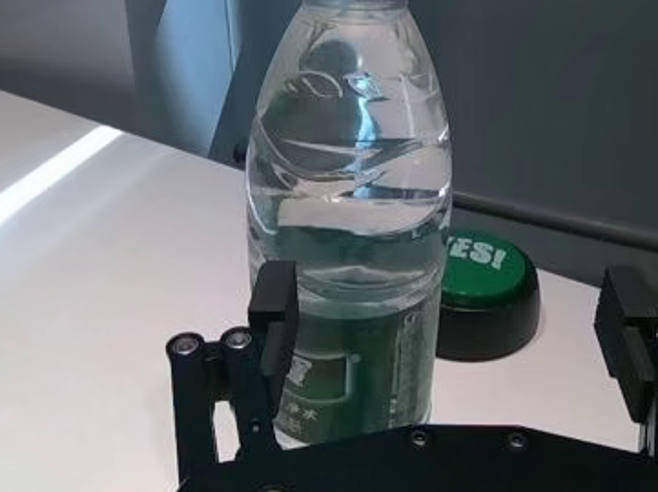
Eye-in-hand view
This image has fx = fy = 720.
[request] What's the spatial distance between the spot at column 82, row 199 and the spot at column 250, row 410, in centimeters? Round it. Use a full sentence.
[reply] The distance of the spot at column 82, row 199 from the spot at column 250, row 410 is about 40 cm.
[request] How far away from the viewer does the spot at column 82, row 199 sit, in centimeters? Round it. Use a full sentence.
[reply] The camera sees the spot at column 82, row 199 at a depth of 50 cm.
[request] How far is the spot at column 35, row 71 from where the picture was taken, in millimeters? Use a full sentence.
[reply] The distance between the lens and the spot at column 35, row 71 is 692 mm.
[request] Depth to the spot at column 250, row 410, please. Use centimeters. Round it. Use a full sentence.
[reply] The spot at column 250, row 410 sits 14 cm from the camera.
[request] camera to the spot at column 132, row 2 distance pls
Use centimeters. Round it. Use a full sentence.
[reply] Along the camera's viewing axis, the spot at column 132, row 2 is 61 cm out.
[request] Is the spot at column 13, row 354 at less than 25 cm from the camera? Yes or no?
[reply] No.
